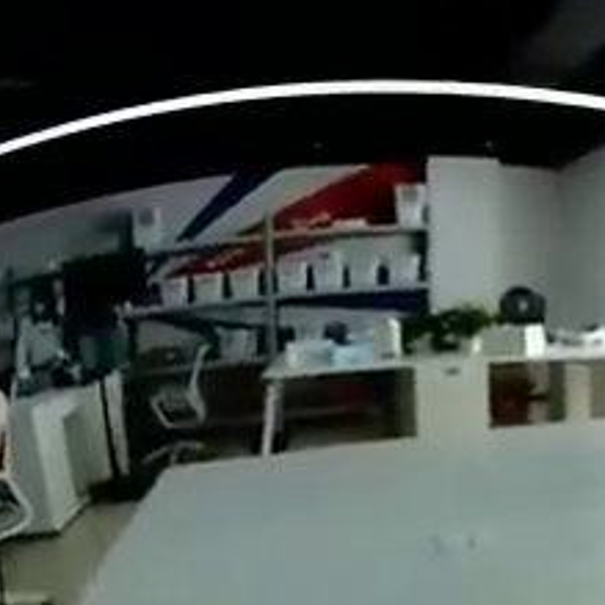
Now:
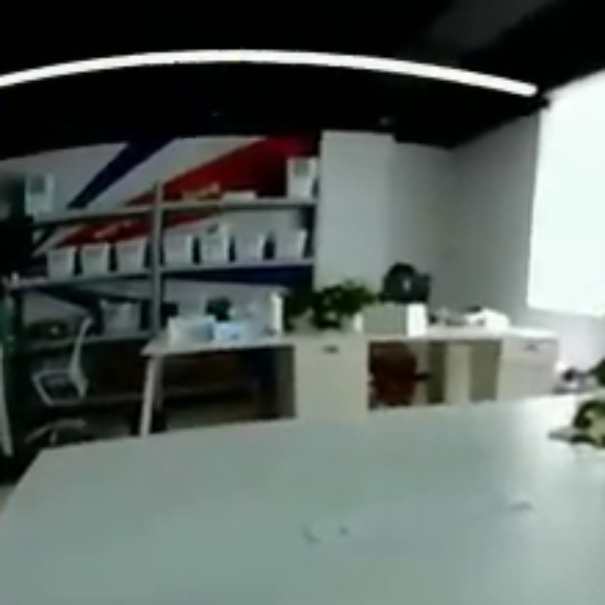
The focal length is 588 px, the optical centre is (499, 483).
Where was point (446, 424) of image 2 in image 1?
[566, 440]
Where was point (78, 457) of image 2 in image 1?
[200, 475]
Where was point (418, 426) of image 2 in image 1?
[539, 443]
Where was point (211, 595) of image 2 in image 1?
[344, 600]
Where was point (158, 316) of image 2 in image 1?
[275, 341]
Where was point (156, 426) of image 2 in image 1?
[277, 447]
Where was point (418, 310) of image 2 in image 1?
[535, 331]
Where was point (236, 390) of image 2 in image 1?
[357, 412]
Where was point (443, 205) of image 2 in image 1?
[554, 226]
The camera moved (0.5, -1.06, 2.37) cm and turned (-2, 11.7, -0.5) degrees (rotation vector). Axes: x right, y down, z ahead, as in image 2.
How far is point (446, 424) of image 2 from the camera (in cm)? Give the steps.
Match in image 1: (566, 440)
Lens distortion: small
Without the rotation = (566, 440) rotated by (2, -11.7, 0.5) degrees = (446, 419)
Disparity in y = 419 - 424 = -5 px, too small to triangulate
Estimated depth: about 117.6 cm
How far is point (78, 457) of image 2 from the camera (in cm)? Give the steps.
Match in image 1: (200, 475)
Lens distortion: too large to triangulate
Estimated depth: about 87.6 cm
